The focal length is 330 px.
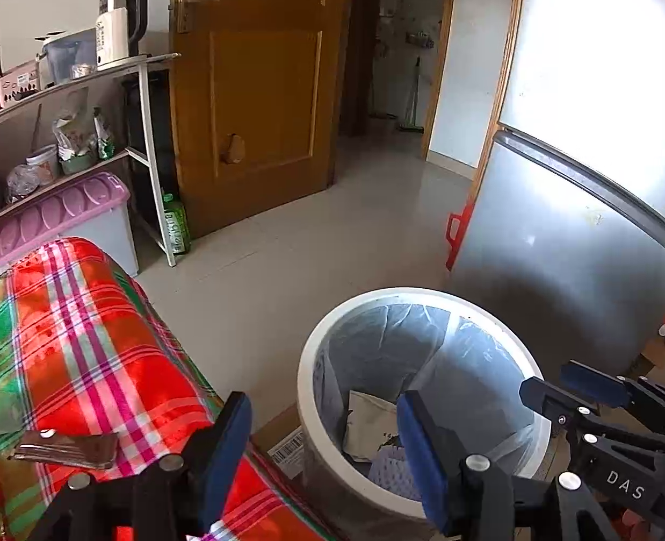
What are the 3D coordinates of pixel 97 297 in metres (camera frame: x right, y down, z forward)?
(-0.210, 0.017, 0.243)

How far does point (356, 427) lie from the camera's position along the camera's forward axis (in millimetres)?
377

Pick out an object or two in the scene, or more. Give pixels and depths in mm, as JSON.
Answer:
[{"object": "worktop", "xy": [113, 340], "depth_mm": 207}]

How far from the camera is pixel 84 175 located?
3.117 feet

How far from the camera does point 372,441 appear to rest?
1.230 feet

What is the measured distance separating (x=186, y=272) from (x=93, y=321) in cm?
90.3

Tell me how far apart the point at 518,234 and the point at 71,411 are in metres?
0.701

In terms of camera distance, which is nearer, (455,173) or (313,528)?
(313,528)

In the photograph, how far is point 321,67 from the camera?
1244 mm

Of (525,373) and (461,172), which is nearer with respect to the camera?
(525,373)

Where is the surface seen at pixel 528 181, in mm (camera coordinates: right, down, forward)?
(361, -175, 521)

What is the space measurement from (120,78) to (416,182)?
1712 millimetres

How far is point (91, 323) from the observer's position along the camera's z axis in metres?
0.216

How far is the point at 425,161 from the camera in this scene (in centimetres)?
243.6

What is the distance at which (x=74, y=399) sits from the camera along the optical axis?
0.161 metres

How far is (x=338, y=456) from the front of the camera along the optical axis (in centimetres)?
20.4

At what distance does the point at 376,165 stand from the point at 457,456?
2.205 metres

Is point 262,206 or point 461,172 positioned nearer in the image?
point 262,206
